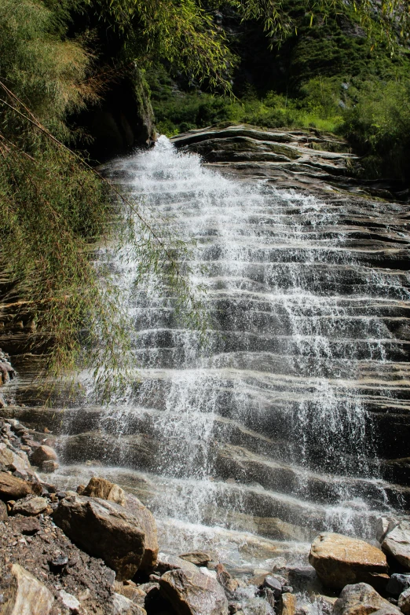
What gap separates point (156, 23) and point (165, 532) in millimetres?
4912

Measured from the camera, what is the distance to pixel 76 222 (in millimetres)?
4059

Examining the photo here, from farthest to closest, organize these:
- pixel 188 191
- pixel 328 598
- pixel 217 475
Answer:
pixel 188 191
pixel 217 475
pixel 328 598

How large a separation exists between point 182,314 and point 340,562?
3.37 m

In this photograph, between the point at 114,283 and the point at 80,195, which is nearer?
the point at 80,195

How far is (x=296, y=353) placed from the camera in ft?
19.8

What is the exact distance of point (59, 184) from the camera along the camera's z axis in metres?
3.64

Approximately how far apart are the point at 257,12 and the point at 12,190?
2887 mm

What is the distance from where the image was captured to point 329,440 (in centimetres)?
499

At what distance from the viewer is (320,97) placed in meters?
19.8

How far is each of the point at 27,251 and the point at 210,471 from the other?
287 cm

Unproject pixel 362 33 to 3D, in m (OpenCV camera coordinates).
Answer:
(8.43, -14.67, 24.14)

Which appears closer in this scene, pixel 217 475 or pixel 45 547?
pixel 45 547

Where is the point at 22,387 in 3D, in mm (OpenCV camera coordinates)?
(-2429, 1066, 6000)

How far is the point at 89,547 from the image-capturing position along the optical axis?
2.88 meters

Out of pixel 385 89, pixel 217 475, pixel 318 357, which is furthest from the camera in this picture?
pixel 385 89

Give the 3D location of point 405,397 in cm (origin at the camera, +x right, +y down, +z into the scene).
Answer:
(231, 103, 519)

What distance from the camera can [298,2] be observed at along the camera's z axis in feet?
81.2

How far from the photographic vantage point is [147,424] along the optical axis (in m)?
5.19

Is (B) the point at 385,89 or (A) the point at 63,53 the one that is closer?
(A) the point at 63,53

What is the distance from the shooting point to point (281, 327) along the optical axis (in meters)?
6.41

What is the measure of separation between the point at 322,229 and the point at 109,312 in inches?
231

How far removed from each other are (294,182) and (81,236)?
8098 mm
